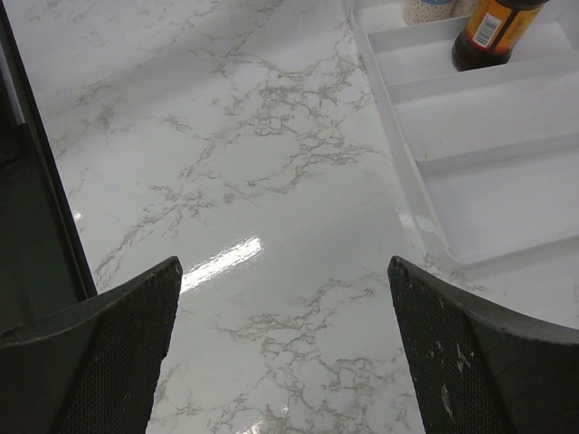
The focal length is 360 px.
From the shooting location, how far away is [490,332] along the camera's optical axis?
0.244 ft

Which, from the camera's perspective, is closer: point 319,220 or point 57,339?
point 57,339

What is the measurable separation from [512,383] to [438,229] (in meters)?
0.283

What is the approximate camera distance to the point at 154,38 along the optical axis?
1.592 feet

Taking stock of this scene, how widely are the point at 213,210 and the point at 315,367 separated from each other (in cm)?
19.5

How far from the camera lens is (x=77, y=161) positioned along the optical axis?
1.394 feet

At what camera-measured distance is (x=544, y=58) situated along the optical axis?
15.90 inches

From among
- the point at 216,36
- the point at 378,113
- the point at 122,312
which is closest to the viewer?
the point at 122,312

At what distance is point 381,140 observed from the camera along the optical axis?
414 mm

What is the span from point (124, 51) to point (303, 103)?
0.858 ft

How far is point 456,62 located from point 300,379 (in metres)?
0.406

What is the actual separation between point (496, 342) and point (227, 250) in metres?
0.324

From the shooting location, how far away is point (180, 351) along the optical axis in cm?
34.6

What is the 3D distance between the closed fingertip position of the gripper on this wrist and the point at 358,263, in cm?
23.2

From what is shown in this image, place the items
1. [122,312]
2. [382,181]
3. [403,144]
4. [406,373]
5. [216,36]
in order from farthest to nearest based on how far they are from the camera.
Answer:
[216,36] → [382,181] → [403,144] → [406,373] → [122,312]

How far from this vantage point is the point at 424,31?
439 millimetres

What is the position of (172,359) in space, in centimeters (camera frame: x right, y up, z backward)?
(-11.3, -13.8, -34.3)

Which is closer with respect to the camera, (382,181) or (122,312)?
(122,312)

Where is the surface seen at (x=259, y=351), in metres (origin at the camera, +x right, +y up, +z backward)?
(-0.028, -0.130, -0.342)

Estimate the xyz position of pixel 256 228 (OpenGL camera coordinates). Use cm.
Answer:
(-3.4, -1.1, -38.5)

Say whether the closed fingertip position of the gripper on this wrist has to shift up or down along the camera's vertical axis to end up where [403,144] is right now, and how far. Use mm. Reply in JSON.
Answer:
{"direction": "up", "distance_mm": 97}

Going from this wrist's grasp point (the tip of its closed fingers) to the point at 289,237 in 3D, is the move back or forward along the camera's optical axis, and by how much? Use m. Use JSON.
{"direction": "forward", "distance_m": 0.231}

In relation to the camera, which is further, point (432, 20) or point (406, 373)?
point (432, 20)

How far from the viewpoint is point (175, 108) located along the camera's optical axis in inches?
17.46

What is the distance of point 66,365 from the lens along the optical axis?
0.073 meters

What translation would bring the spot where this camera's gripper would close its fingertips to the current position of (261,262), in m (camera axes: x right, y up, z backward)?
(-0.026, -0.026, -0.223)
